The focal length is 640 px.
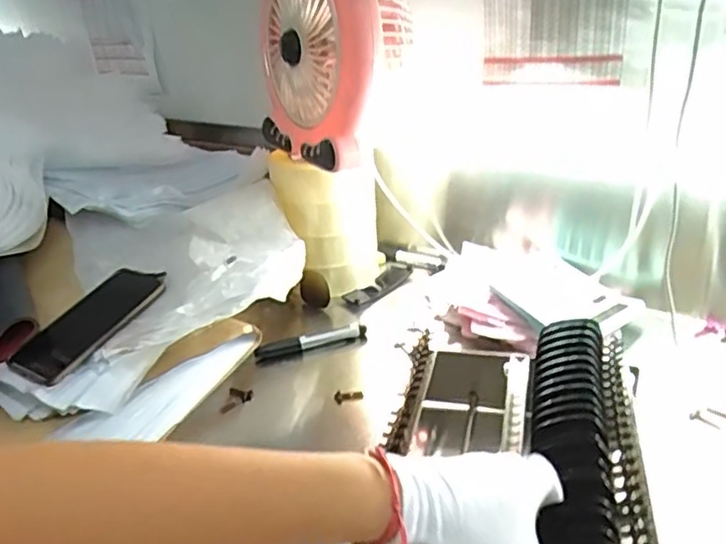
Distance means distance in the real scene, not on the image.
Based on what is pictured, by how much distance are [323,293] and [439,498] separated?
0.55 metres

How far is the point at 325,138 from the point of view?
29.38 inches

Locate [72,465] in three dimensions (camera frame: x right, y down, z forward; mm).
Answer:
(-122, 81, 268)

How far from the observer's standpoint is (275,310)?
831 millimetres

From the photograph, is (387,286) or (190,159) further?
(190,159)

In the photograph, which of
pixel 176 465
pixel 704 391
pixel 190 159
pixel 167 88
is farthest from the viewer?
pixel 167 88

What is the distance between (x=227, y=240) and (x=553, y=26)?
45.6cm

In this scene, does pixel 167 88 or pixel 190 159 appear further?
pixel 167 88

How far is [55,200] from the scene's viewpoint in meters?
0.82

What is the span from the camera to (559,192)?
88.4 cm

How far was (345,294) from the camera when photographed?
85.4cm

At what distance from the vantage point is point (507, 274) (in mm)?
797

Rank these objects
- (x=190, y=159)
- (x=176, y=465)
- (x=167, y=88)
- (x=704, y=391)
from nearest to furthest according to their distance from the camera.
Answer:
(x=176, y=465), (x=704, y=391), (x=190, y=159), (x=167, y=88)

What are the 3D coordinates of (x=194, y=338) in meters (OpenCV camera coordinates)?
(-0.197, 0.077, 0.745)

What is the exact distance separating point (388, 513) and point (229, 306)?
409 mm

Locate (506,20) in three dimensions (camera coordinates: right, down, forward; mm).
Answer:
(172, -300, 763)

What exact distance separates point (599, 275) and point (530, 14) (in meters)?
0.33

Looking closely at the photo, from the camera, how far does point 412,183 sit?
3.246 feet

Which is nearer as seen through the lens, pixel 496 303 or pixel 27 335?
pixel 27 335

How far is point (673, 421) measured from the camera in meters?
0.58

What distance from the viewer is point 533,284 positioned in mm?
786

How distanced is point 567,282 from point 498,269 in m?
0.09

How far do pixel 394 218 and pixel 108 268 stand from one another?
0.44m
